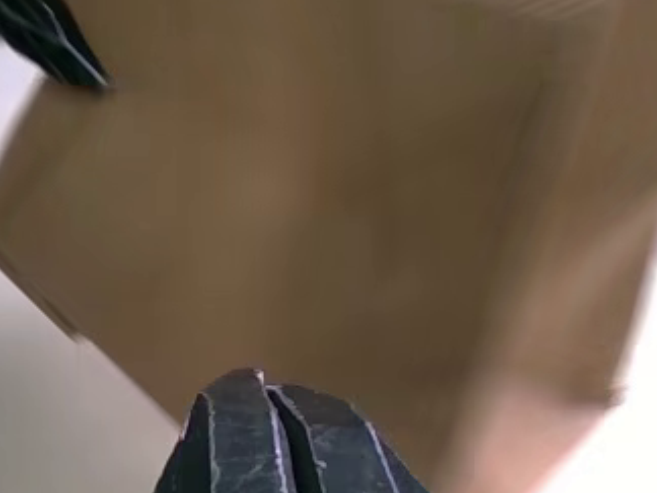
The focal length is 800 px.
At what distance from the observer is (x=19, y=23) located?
0.24 metres

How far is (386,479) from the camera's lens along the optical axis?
71 millimetres

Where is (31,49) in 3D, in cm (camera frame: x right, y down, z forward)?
(-9.1, -6.1, 24.0)

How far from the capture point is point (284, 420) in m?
0.08

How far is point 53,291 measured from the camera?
0.762 ft

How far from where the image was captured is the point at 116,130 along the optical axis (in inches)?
8.85

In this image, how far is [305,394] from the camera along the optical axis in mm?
83

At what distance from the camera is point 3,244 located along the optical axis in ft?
0.79

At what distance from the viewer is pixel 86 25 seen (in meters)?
0.23

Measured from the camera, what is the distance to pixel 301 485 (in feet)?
0.23
